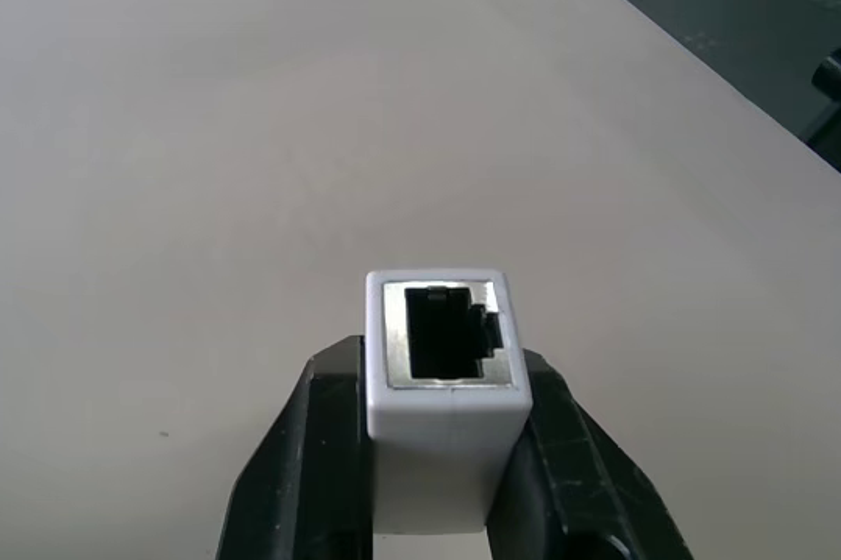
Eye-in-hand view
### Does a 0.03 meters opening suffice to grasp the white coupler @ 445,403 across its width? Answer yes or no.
Yes

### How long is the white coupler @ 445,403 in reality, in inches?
~1.4 inches

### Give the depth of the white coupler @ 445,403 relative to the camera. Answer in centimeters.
~6.8 centimeters

